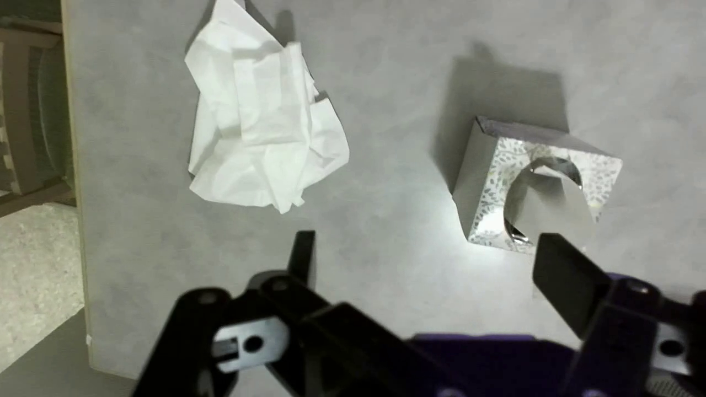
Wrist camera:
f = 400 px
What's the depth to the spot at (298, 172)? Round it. Depth: 20 inches.
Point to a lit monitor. I don't see the lit monitor anywhere in the frame.
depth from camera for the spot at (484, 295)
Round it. About 23 inches.
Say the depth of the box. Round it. It's 16 inches away.
